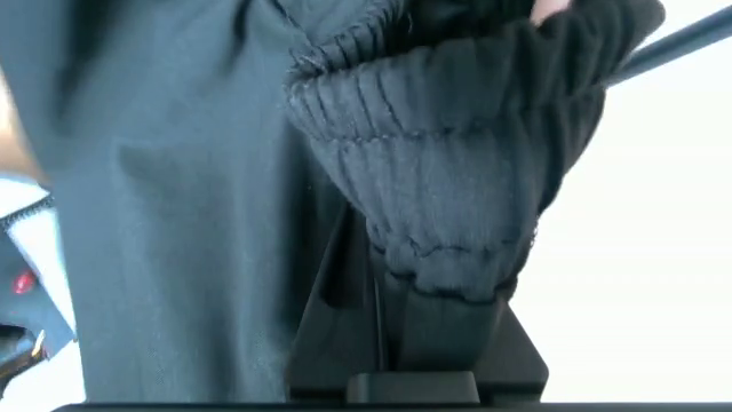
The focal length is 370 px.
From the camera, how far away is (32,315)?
0.64 m

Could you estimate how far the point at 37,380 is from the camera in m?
0.64

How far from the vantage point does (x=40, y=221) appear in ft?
2.14

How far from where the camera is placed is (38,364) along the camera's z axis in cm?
65.2

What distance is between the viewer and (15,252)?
0.64m

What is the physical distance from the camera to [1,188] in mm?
638

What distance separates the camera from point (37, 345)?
64.8 cm

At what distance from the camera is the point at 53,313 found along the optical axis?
647 mm
